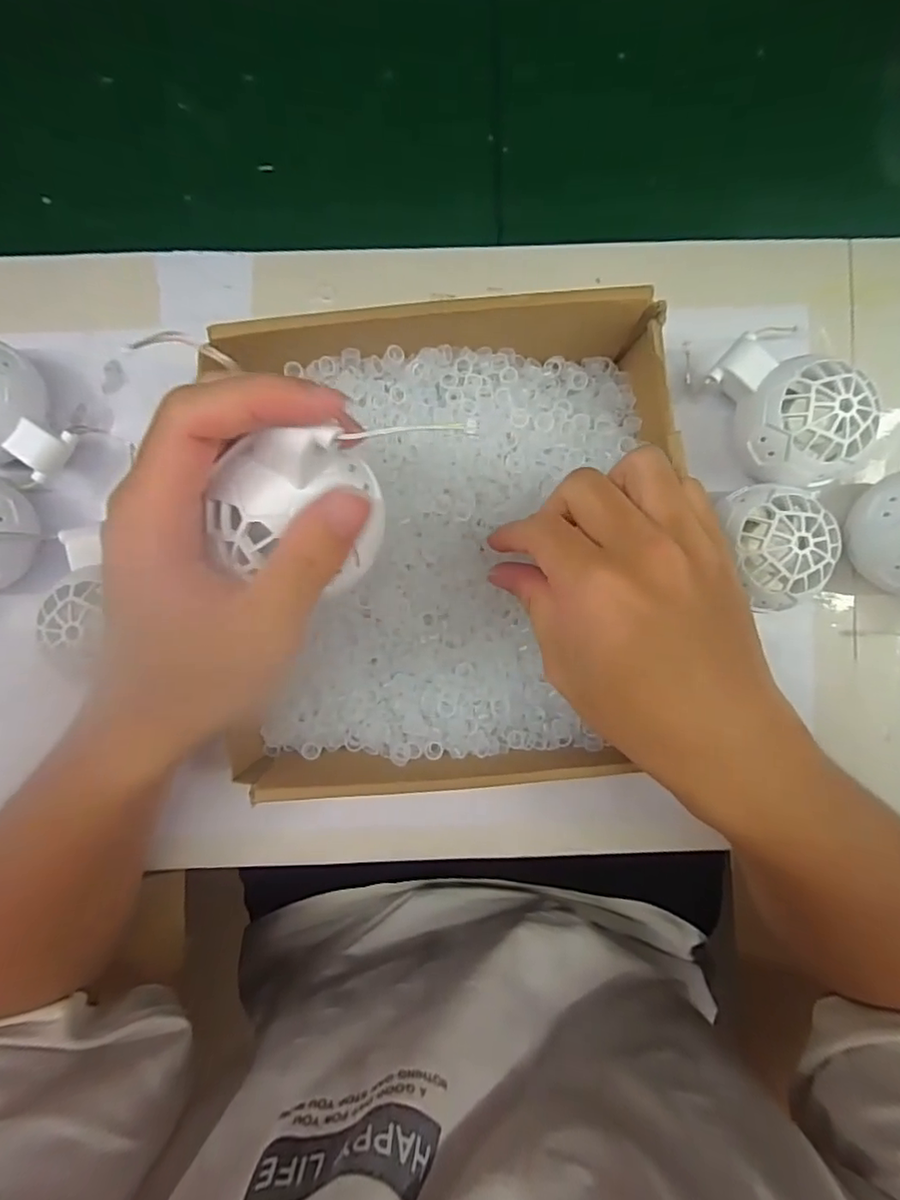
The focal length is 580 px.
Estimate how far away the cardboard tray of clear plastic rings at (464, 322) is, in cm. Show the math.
Edge pixels: (447, 301), (447, 791)
Actual size ≈ 23.9 cm
Size in the image = 791 - 301 = 490 px
Depth = focal length × actual size / size in the image = 580 × 23.9 / 490 = 28.3 cm
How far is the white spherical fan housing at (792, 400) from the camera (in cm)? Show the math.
Edge pixels: (706, 383), (872, 383)
Actual size ≈ 8.3 cm
Size in the image = 872 - 706 = 166 px
Depth = focal length × actual size / size in the image = 580 × 8.3 / 166 = 29.0 cm
